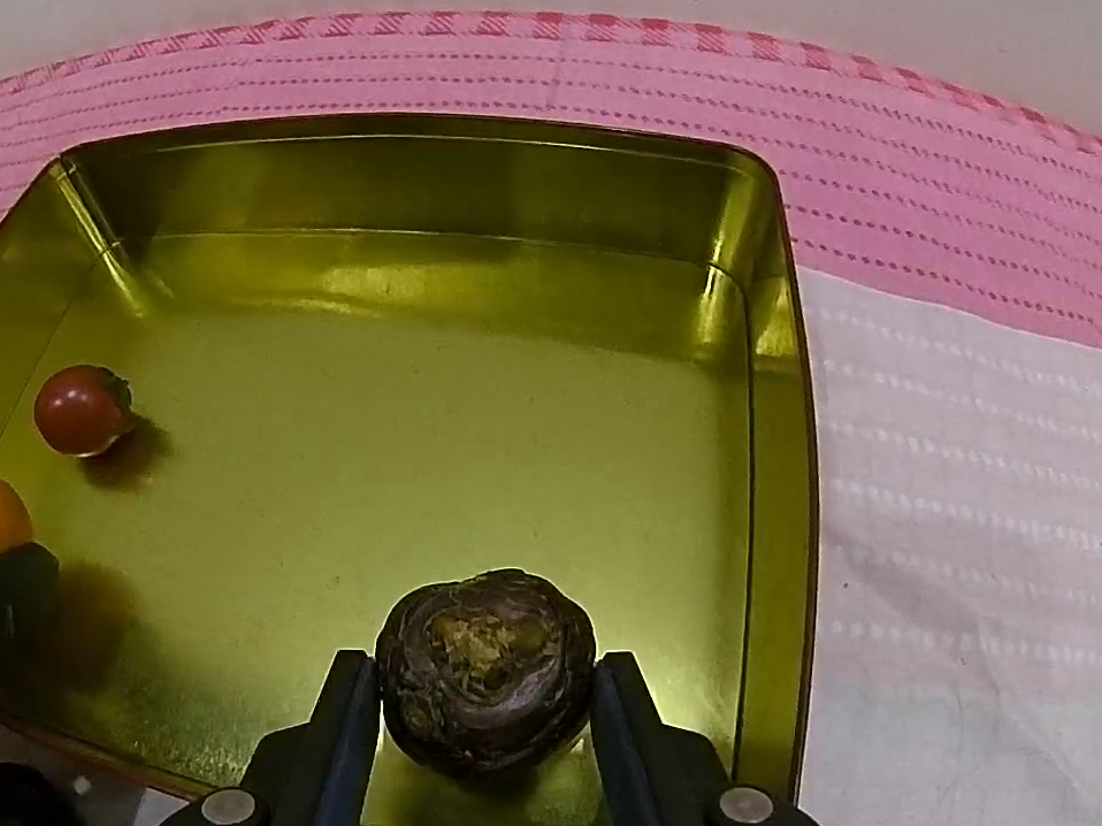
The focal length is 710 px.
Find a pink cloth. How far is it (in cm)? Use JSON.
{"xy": [1002, 193], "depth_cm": 22.1}
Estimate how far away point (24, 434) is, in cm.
20.3
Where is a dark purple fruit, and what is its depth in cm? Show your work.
Pixel: (482, 673)
Endpoints: (381, 690), (594, 663)
Size in pixels = sqrt((594 - 381)^2 + (690 - 663)^2) = 215 px
Actual size ≈ 3.5 cm
Distance from the camera = focal length * actual size / size in pixels = 710 * 3.5 / 215 = 11.6 cm
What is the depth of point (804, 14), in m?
0.253
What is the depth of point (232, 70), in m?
0.292
